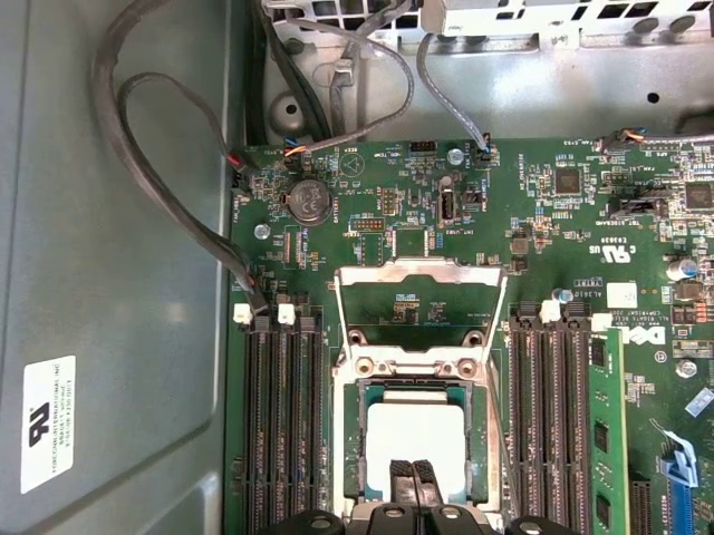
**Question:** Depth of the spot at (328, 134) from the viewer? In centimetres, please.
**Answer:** 23.4

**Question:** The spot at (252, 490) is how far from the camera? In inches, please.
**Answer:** 8.1

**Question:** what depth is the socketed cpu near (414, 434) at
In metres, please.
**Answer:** 0.196

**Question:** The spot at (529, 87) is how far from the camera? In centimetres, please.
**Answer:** 22.8

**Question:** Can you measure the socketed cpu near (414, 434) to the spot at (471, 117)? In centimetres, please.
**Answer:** 16.0

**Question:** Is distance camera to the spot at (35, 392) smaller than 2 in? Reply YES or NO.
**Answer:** NO

